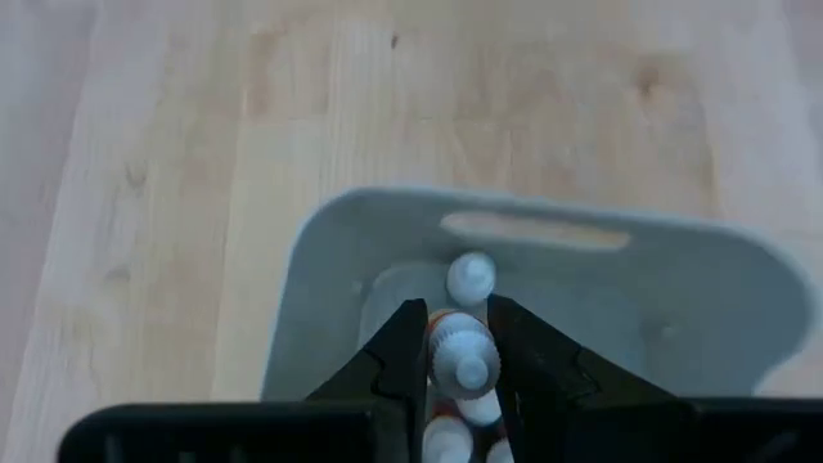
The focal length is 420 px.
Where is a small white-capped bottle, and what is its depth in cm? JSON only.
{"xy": [472, 272], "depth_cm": 16.1}
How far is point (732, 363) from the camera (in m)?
0.134
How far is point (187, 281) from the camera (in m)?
0.196
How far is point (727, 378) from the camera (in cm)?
13.5
